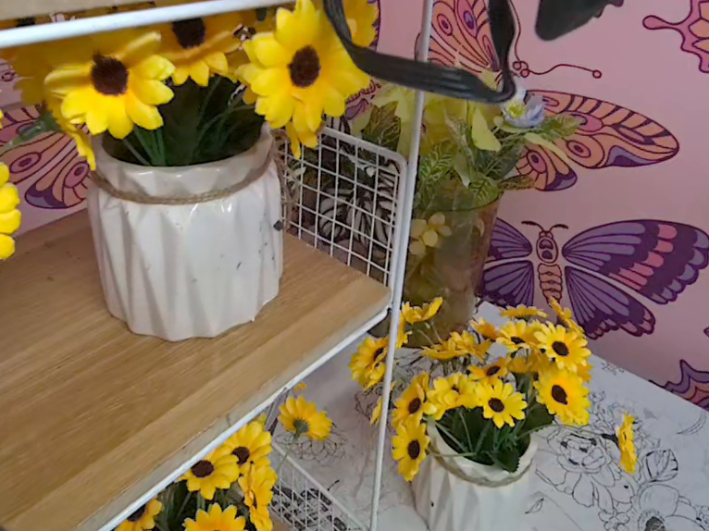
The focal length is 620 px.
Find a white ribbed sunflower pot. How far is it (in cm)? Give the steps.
Pixel: (189, 227)
Edge pixels: (94, 241), (281, 232)
Size in pixels = √((281 − 94)² + (241 − 232)²) = 187 px
Physical size ≈ 8.3 cm
Depth = focal length × physical size / size in pixels = 620 × 8.3 / 187 = 27.5 cm
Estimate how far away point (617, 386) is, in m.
0.641
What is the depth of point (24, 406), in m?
0.254
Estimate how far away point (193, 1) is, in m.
0.180
